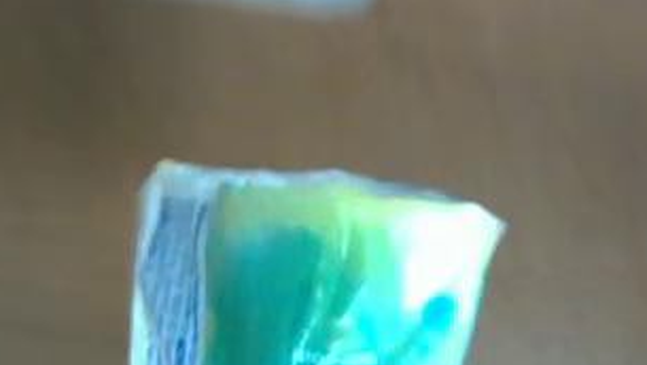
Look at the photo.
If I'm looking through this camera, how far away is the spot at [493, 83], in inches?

8.9 in

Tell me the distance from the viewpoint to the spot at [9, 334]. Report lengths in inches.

7.8 in

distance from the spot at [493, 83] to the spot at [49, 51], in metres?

0.138 m

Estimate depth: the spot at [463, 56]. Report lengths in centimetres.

22.5 cm

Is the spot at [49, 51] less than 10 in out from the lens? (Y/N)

Y

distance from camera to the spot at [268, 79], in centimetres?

21.6 cm

